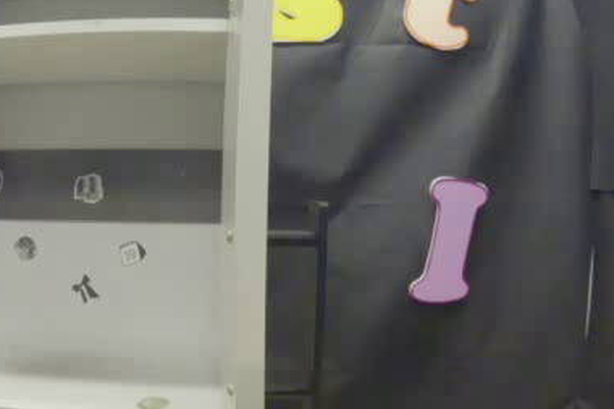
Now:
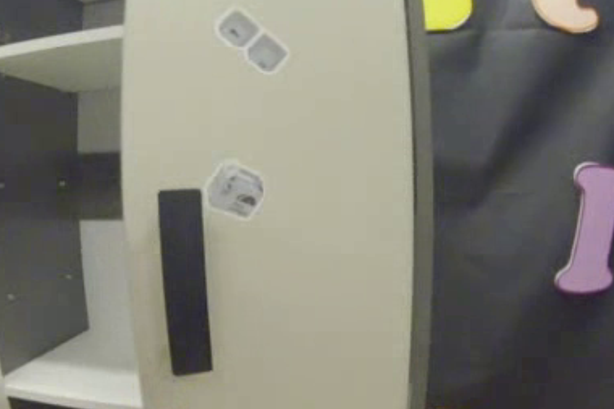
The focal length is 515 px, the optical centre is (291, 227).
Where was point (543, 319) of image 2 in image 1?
[397, 328]
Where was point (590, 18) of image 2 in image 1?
[460, 36]
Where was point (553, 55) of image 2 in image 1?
[419, 71]
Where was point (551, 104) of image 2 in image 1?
[413, 118]
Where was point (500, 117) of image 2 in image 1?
[357, 129]
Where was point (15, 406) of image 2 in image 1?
out of view
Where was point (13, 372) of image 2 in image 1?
out of view
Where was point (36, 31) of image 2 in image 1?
out of view
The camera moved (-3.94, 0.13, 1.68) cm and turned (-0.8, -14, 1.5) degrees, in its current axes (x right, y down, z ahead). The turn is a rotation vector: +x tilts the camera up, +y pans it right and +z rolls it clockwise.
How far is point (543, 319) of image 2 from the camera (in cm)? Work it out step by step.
Match in image 1: (397, 328)
Lens distortion: too large to triangulate
Estimated depth: about 90.9 cm
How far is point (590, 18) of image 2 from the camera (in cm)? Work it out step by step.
Match in image 1: (460, 36)
Lens distortion: too large to triangulate
Estimated depth: about 85.6 cm
